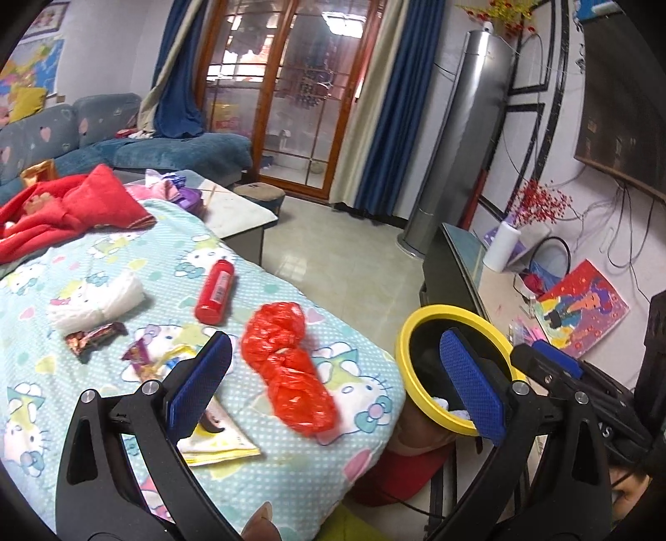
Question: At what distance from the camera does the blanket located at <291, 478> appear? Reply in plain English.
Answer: It's about 0.147 metres away.

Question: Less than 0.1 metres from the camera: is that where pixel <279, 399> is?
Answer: No

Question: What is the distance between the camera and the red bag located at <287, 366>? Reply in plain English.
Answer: About 0.212 metres.

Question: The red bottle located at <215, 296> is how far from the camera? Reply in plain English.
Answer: Estimated at 0.271 metres.

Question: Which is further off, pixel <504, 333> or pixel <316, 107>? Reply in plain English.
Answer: It's pixel <316, 107>.

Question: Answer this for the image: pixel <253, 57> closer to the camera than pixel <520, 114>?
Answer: No

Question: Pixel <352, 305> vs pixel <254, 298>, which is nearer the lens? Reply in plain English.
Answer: Going with pixel <254, 298>.

